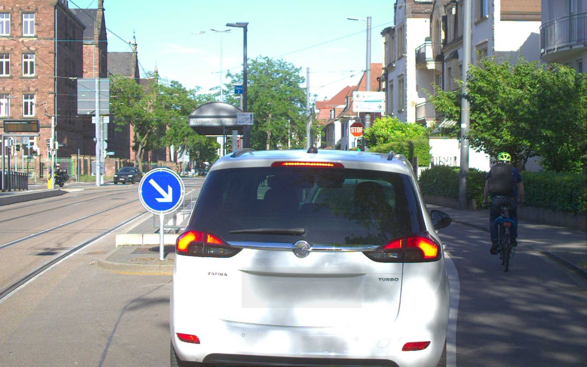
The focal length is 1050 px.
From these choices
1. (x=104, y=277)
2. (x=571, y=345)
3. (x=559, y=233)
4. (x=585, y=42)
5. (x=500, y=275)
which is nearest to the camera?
(x=571, y=345)

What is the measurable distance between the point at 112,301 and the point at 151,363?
3632 millimetres

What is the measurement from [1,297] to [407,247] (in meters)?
7.14

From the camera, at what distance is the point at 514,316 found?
36.5 ft

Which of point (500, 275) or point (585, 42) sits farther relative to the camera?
point (585, 42)

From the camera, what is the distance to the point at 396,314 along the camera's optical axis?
6266mm

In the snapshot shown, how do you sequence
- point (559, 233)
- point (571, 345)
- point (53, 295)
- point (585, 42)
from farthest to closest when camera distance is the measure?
point (585, 42) > point (559, 233) > point (53, 295) > point (571, 345)

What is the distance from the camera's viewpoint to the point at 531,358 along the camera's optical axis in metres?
8.76

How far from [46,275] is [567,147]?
59.6 ft

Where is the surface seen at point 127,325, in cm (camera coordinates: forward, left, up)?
(990, 155, -137)

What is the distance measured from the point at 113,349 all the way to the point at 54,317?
199cm

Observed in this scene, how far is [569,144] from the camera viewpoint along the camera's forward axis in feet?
100

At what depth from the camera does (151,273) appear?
578 inches

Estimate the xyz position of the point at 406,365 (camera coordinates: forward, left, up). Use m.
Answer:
(6.16, -0.68, -1.09)

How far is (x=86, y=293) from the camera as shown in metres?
12.3

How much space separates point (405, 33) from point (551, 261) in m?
54.7

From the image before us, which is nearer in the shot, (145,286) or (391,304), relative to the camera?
(391,304)

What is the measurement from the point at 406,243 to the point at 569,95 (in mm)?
23249

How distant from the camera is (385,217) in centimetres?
628

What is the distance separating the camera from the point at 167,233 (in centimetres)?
1811

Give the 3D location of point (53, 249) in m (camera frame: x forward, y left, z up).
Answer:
(18.93, 4.30, -1.24)

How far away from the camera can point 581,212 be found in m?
24.4

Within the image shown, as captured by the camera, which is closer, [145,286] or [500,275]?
[145,286]
